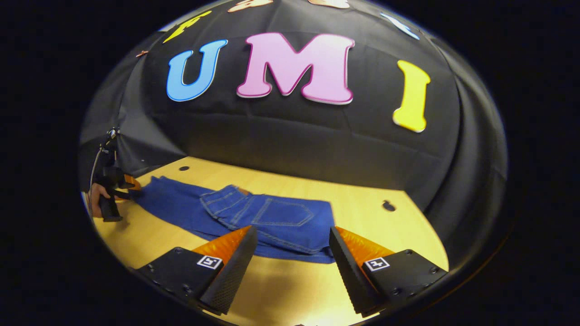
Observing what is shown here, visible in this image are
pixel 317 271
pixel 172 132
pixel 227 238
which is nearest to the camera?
pixel 227 238

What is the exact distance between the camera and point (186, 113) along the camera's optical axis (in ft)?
1.56

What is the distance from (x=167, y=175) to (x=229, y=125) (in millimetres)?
395

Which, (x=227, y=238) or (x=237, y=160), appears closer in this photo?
(x=227, y=238)

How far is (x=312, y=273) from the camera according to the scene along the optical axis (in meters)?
0.20

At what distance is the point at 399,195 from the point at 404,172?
0.368ft

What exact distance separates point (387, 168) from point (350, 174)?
0.15m

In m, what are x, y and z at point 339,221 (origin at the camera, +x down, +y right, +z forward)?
(0.167, 0.129, 0.347)

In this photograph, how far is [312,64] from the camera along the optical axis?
12.55 inches

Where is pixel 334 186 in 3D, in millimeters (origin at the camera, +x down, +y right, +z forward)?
(86, 162, 522)

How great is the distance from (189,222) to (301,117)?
457mm

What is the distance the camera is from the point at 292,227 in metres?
0.27

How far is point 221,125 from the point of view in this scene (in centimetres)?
48.3

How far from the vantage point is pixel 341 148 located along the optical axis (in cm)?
45.0

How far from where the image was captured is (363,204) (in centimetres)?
41.5

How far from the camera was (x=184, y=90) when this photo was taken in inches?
15.50

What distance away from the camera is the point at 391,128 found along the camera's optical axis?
0.37m

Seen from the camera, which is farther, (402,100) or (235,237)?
(402,100)

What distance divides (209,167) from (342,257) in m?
0.66

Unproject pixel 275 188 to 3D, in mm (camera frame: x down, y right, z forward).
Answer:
(85, -53, 487)

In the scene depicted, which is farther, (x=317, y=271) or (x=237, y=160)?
(x=237, y=160)

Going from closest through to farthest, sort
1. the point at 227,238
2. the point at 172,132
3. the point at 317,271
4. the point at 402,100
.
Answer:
the point at 227,238
the point at 317,271
the point at 402,100
the point at 172,132

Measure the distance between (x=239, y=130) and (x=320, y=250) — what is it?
1.567 ft
